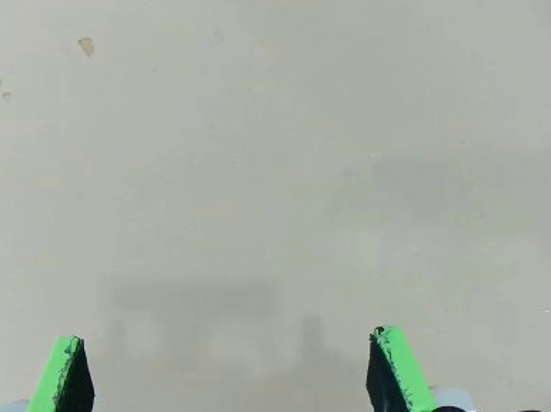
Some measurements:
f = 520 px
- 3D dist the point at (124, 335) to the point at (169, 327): 0.023 meters
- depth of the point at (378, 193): 0.249 meters
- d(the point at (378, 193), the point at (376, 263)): 0.034 meters
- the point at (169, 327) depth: 0.244 meters
